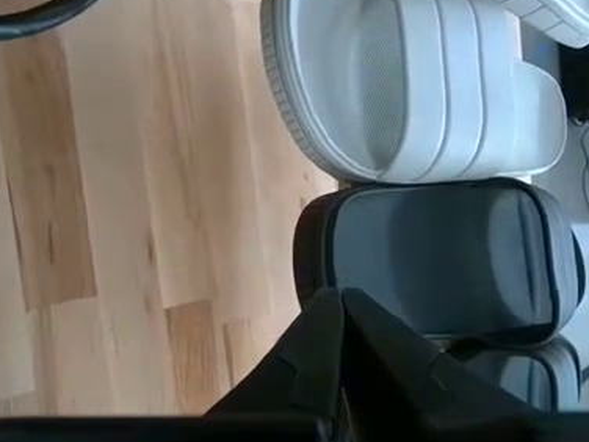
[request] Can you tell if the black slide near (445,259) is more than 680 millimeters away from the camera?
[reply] no
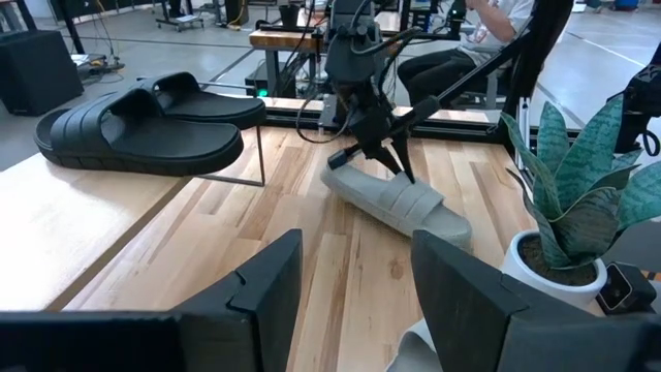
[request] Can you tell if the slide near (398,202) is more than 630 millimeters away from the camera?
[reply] no
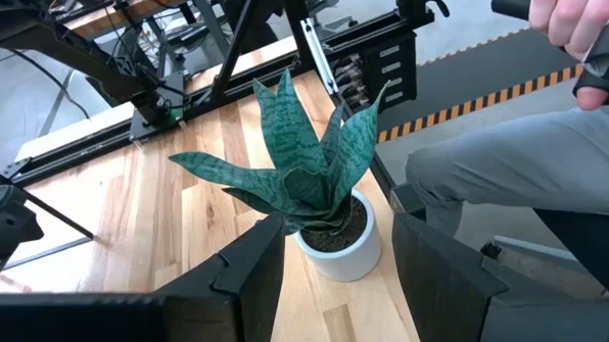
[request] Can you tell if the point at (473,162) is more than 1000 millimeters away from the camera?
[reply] no
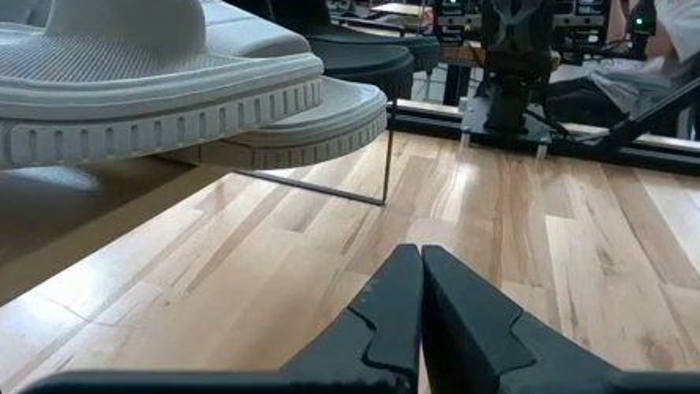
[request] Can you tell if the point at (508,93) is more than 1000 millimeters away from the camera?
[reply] no
